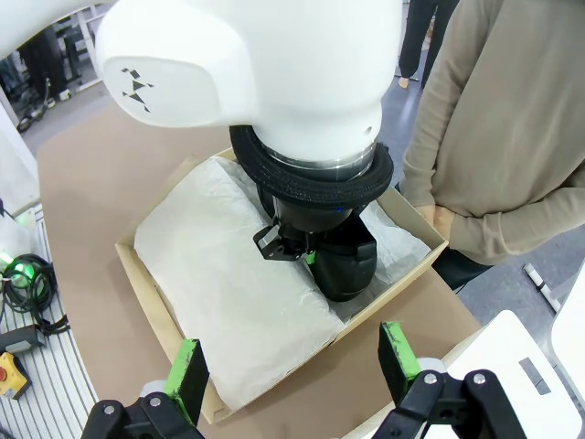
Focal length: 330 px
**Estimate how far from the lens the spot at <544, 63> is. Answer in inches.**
About 11.0in

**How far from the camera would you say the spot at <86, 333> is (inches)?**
About 19.6in

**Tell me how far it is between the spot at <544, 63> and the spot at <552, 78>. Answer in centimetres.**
About 2.0cm

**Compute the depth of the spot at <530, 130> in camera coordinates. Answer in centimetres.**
About 34.8cm

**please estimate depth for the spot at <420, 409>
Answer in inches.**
About 3.0in

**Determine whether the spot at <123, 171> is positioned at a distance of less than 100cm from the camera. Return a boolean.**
True

